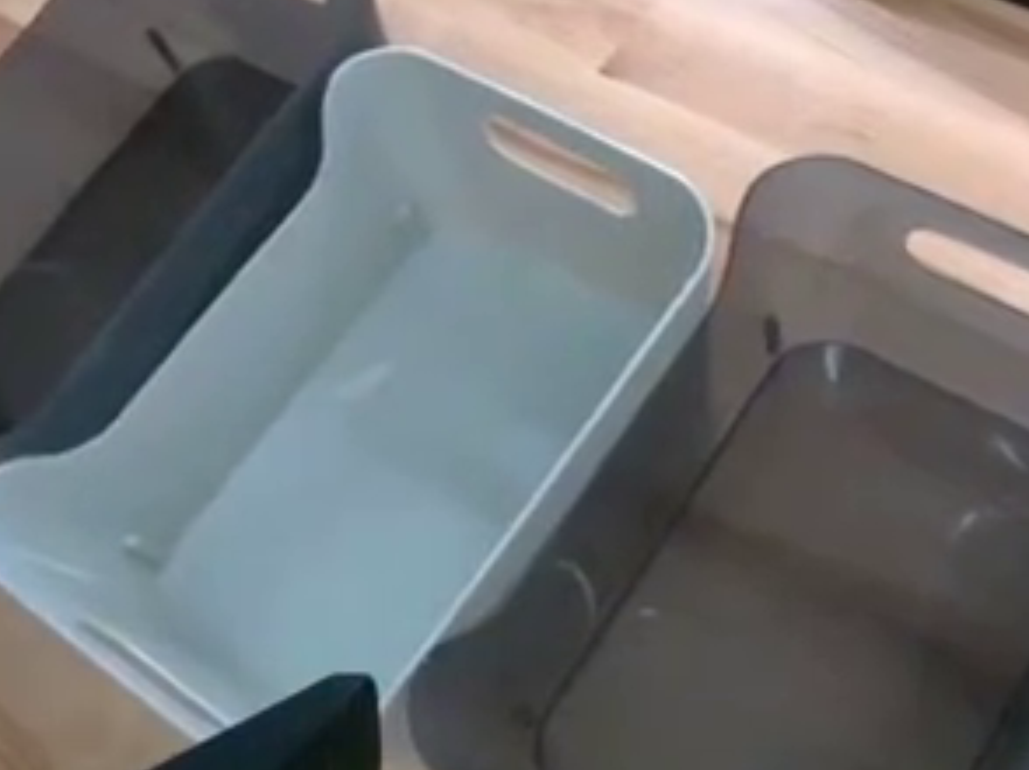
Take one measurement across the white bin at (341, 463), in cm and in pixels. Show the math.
Real span ≈ 19.9 cm
Opposite edges: (119, 678), (591, 133)
Span in pixels = √((591 - 119)² + (678 - 133)²) = 721 px
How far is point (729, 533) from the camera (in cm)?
36.2
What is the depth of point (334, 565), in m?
0.375
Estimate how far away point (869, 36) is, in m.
0.426
